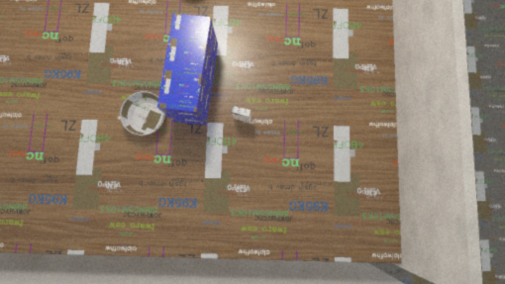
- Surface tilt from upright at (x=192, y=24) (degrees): 90°
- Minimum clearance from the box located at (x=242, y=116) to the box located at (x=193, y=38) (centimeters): 7.0 centimeters
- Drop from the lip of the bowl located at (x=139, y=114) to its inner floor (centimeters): 3.4 centimeters
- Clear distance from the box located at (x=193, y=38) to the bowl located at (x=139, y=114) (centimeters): 1.3 centimeters
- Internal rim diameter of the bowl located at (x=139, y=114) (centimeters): 11.2 centimeters
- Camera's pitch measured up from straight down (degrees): 9°
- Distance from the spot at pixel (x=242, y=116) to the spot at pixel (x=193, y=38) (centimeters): 22.2 centimeters
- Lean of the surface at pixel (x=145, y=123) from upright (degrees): 89°
